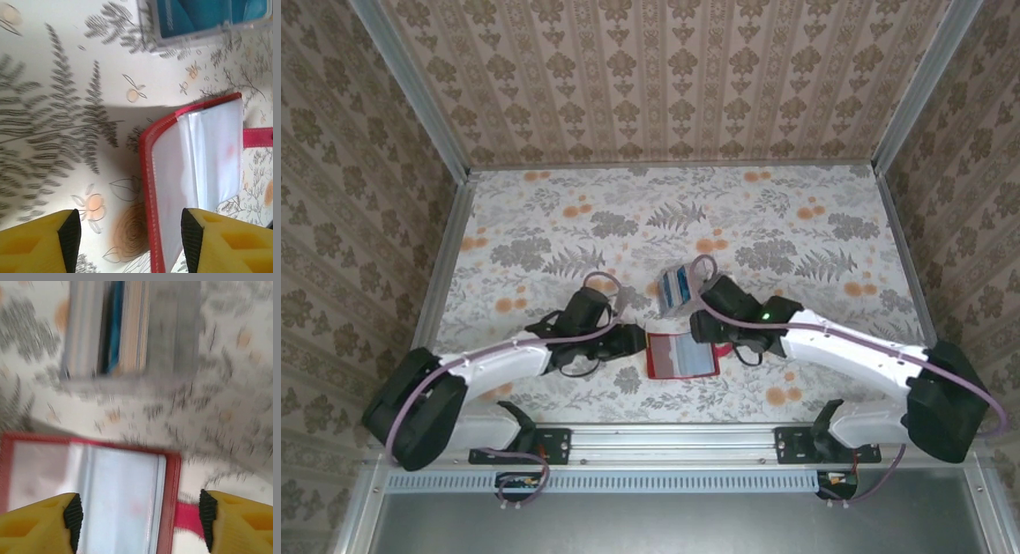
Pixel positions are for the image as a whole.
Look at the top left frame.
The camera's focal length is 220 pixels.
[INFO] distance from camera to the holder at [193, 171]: 6.9 inches
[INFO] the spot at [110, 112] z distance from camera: 5.0 inches
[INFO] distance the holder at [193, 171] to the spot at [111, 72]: 3.9 inches
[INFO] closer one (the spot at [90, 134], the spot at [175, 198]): the spot at [90, 134]
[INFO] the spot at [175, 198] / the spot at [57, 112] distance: 3.7 inches
